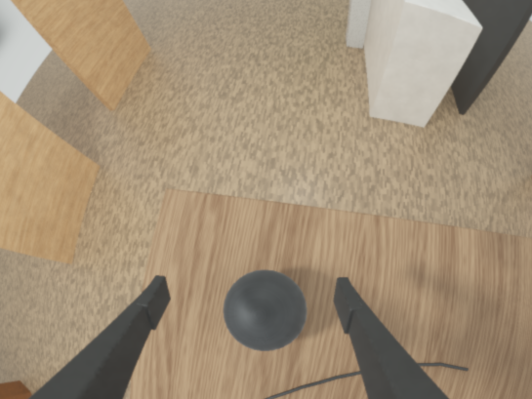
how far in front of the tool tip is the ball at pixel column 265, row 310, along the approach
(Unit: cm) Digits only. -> 2.1
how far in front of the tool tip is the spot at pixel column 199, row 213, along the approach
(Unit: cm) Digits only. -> 13.5
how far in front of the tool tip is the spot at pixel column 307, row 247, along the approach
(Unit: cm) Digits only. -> 10.2
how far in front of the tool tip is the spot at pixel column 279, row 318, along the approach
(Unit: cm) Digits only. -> 1.9
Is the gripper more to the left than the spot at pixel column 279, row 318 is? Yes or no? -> Yes
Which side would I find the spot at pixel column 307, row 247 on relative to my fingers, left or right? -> right
